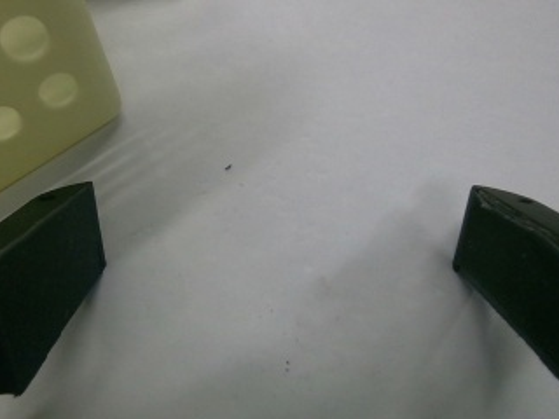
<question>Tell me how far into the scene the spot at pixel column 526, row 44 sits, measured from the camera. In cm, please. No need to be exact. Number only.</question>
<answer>14</answer>
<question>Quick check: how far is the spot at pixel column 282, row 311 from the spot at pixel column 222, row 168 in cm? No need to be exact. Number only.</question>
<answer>4</answer>
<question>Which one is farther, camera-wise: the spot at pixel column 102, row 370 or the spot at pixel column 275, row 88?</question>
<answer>spot at pixel column 275, row 88</answer>
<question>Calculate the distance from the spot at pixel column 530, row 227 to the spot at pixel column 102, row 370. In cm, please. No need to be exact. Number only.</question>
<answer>9</answer>
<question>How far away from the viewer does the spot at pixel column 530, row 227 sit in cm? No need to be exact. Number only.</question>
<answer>7</answer>
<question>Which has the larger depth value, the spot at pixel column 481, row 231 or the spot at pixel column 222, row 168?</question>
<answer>spot at pixel column 222, row 168</answer>
